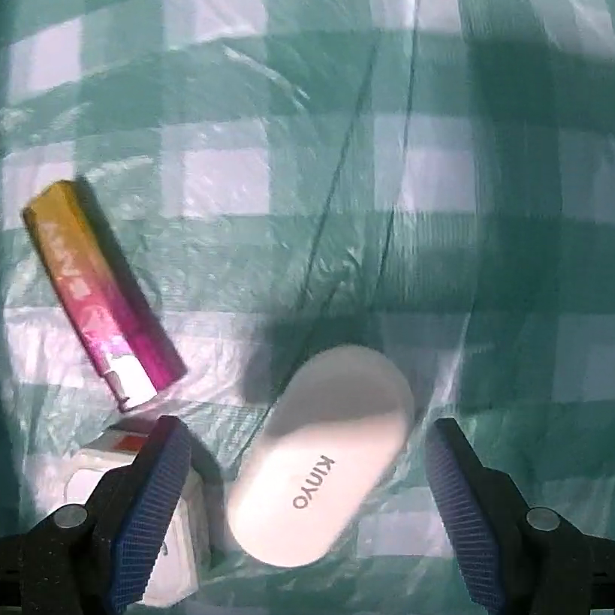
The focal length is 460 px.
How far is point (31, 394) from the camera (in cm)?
15.6
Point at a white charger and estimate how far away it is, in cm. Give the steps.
Location: (339, 426)
Endpoints: (265, 421), (370, 490)
Size in the image = sqrt((370 - 265)^2 + (490 - 421)^2) = 126 px
Actual size ≈ 3.5 cm
Distance = focal length * actual size / size in the image = 460 * 3.5 / 126 = 12.8 cm
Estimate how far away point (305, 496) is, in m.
0.123
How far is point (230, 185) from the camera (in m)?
0.139
